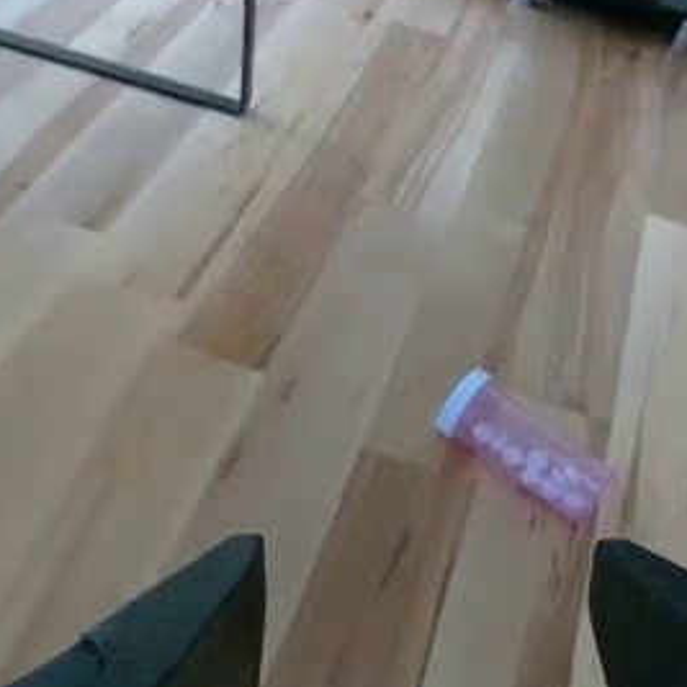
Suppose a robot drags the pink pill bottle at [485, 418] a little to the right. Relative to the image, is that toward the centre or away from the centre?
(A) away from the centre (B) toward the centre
A
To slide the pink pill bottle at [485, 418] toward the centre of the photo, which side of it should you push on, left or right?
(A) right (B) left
A
